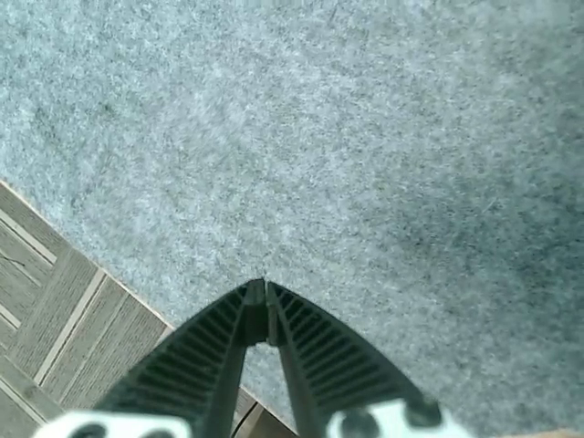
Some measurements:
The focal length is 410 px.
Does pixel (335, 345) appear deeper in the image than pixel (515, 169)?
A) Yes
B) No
B
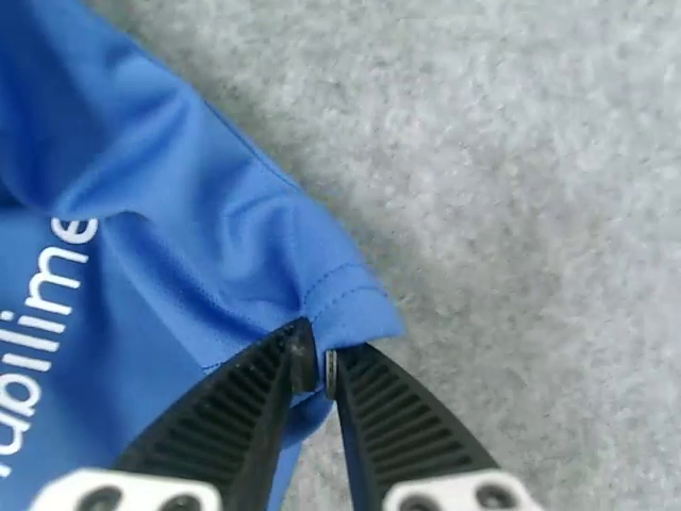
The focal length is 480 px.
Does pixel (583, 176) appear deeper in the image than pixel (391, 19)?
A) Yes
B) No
A
